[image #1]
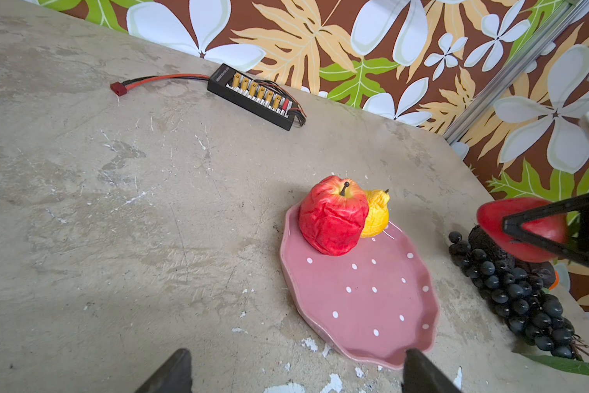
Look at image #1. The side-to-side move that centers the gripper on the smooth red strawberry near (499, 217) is 19.9 cm right.
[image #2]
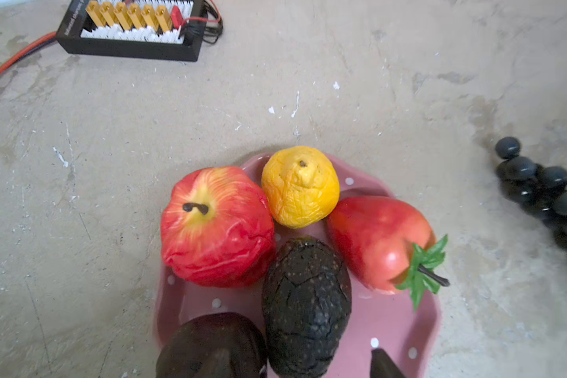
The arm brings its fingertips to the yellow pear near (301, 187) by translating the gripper 0.2 cm right, 2.5 cm up and 9.8 cm forward.
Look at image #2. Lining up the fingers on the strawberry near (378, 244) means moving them 4.8 cm right and 0.1 cm up.
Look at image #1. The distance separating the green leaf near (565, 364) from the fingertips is 41.0 cm.
